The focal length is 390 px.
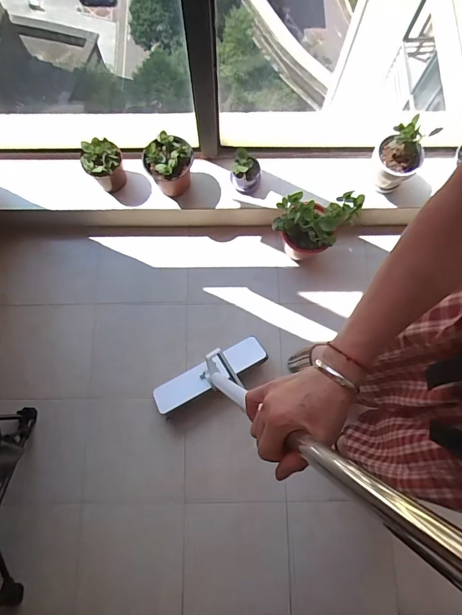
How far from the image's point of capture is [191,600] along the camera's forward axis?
1.09 metres

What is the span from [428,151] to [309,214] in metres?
0.48

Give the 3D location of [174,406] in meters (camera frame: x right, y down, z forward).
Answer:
(-0.162, 0.284, 1.124)

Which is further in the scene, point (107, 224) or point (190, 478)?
point (107, 224)

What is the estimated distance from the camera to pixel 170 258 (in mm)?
1307

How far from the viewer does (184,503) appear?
114.5 centimetres

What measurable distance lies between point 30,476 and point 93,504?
0.634 feet

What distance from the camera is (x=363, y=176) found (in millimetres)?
1291

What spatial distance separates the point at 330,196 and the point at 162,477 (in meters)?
1.05

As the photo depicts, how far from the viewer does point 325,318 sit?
125.7cm

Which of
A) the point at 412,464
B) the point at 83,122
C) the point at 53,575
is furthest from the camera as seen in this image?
the point at 83,122

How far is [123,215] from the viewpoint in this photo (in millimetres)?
1230

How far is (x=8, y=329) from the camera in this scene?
124.0 cm

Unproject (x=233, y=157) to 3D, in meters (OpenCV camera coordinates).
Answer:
(0.008, -0.468, 1.219)

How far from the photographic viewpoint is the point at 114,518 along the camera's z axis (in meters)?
1.13

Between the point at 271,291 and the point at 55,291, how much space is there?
70.3cm

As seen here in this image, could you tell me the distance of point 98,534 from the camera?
44.08 inches

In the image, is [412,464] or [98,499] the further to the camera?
[98,499]

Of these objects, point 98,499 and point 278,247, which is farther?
point 278,247

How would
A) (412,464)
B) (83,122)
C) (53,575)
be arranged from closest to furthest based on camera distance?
1. (412,464)
2. (53,575)
3. (83,122)

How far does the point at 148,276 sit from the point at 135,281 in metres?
0.05

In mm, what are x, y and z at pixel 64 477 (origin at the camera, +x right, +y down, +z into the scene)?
(-478, 491, 1127)

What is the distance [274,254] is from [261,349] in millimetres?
332
